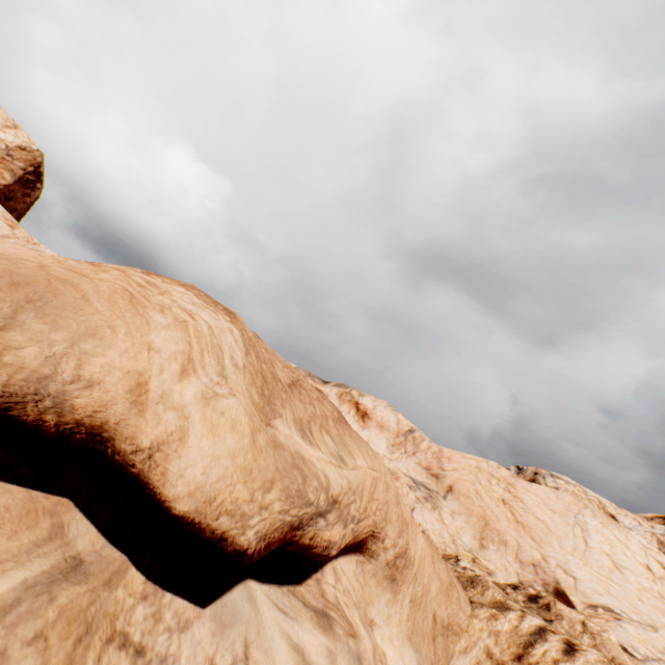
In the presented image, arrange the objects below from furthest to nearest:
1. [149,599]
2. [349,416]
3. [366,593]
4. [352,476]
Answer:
[349,416]
[366,593]
[352,476]
[149,599]

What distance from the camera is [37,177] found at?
5528 centimetres

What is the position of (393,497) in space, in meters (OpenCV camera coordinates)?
(1.44, 3.90, 7.88)

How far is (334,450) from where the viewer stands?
21.1ft

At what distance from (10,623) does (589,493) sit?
3542 inches

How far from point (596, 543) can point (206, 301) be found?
25.7 metres

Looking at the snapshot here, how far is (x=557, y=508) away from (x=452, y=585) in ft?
57.5

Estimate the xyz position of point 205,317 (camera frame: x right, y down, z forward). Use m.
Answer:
(-1.96, -0.23, 5.12)

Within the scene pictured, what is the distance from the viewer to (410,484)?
2345cm

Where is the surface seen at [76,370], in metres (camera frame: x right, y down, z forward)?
(-2.64, 0.39, 3.43)

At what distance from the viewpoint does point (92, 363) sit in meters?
3.55

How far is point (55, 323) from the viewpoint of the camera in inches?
135

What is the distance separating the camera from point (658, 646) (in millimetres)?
13914

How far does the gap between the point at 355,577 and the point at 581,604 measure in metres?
16.3

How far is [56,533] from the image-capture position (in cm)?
363

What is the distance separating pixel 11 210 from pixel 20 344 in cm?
7435

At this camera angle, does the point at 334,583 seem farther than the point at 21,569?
Yes

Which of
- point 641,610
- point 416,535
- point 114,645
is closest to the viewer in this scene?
point 114,645

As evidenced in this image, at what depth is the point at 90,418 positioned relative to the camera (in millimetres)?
3461

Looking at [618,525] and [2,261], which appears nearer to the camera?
[2,261]

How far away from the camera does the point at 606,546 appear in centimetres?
1941

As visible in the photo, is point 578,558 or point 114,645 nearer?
point 114,645

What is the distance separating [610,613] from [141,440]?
22.0 meters
